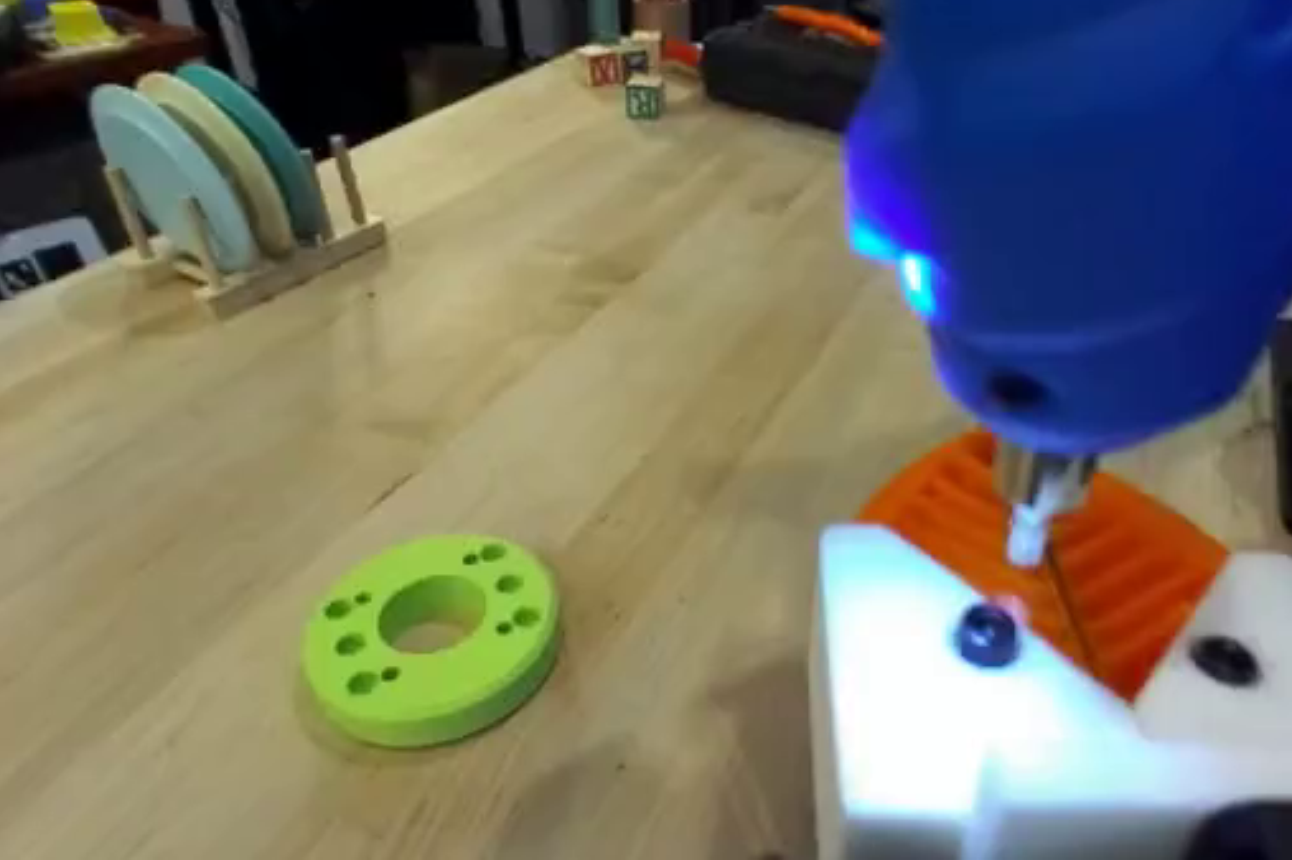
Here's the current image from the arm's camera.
gripper opening for the lime-green disc: 88 millimeters.
